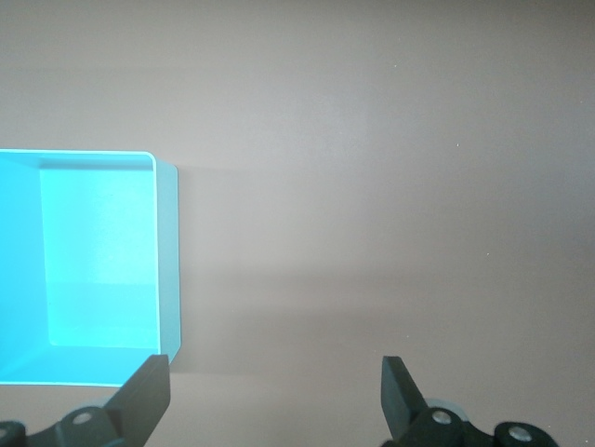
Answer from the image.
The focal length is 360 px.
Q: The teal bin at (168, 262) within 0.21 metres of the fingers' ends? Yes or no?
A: No.
